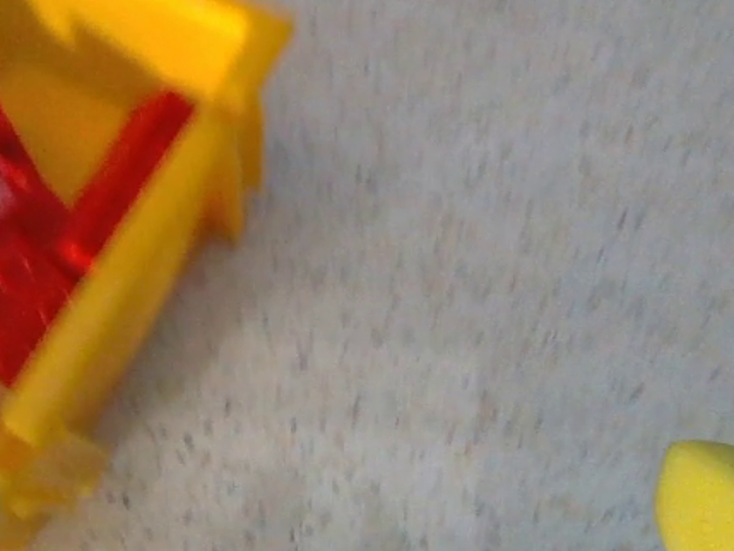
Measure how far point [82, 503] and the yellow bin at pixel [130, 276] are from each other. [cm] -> About 9.1 centimetres.
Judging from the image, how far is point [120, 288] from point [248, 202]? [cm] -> About 9.9 centimetres.
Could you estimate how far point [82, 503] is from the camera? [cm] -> About 19.5 centimetres.
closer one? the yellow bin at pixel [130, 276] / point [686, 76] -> The yellow bin at pixel [130, 276].
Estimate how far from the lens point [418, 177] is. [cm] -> About 24.9 centimetres.
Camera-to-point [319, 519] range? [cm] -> About 20.5 centimetres.
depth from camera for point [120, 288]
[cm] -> About 14.2 centimetres.
